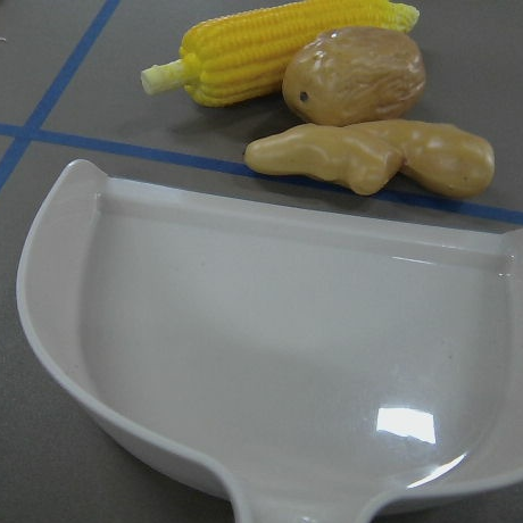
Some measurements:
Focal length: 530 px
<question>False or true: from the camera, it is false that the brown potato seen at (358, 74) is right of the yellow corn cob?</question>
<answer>False</answer>
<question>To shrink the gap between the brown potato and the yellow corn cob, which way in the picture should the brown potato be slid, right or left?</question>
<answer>Left</answer>
